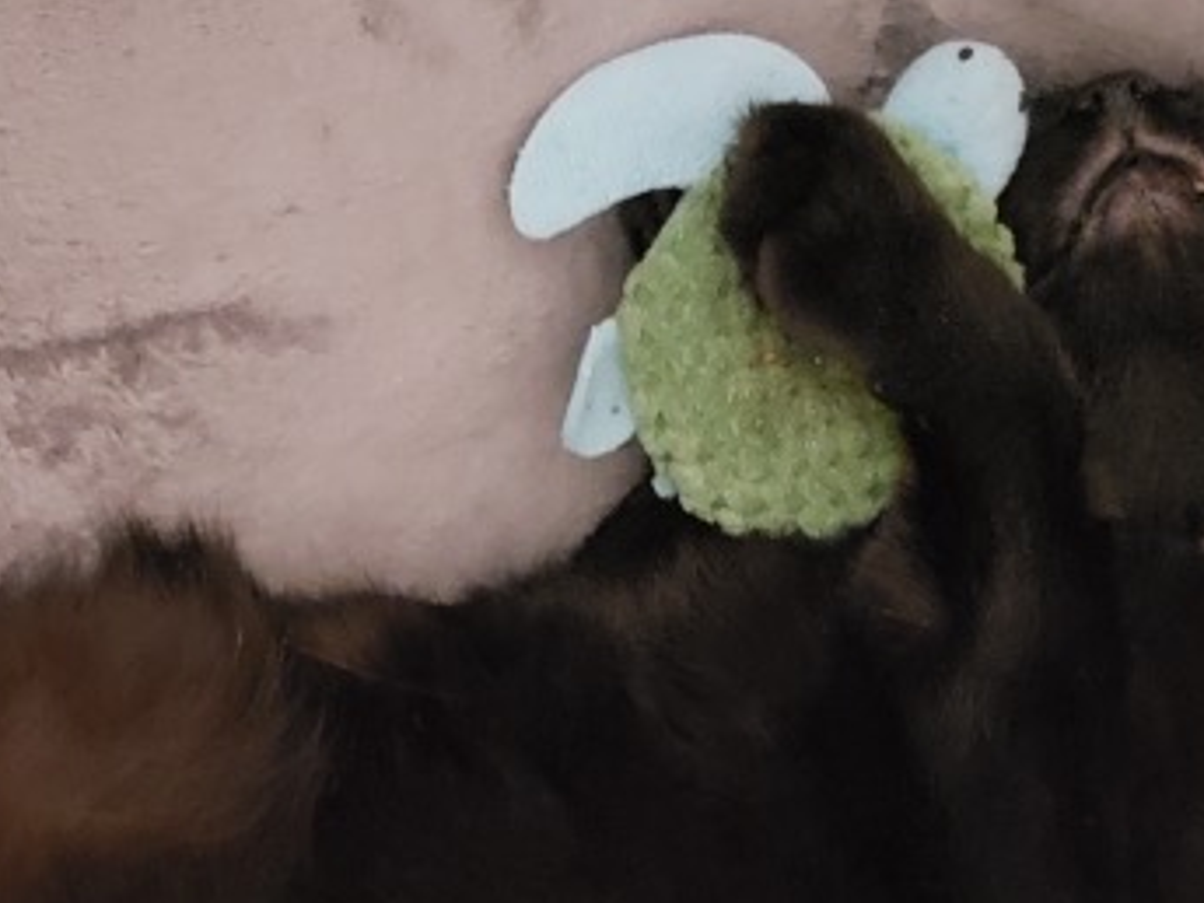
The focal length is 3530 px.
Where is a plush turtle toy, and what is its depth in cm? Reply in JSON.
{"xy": [701, 306], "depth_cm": 66.5}
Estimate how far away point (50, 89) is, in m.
0.642
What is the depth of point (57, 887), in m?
0.614
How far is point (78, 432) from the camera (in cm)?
67.3
